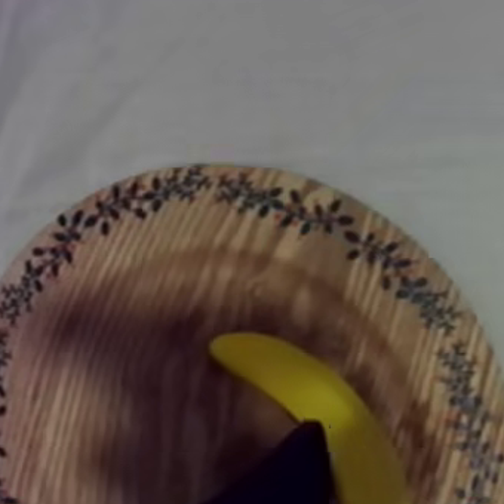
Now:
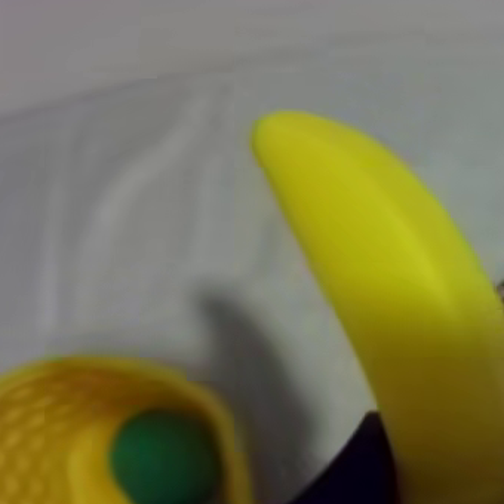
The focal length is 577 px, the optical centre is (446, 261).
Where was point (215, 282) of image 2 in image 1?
out of view
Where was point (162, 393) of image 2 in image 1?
out of view
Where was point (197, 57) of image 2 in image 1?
out of view
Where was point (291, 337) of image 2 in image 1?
out of view
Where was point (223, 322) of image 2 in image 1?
out of view
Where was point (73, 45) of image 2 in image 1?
out of view
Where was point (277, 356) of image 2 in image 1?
out of view
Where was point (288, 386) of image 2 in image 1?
out of view
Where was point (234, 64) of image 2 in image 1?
out of view
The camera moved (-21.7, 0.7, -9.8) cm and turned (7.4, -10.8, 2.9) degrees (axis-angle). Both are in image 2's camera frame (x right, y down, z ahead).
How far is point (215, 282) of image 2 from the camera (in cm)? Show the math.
In image 1: out of view, so can't triangulate
Estimated depth ≈ 41.6 cm
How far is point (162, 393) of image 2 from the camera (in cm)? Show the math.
In image 1: out of view, so can't triangulate
Estimated depth ≈ 30.0 cm
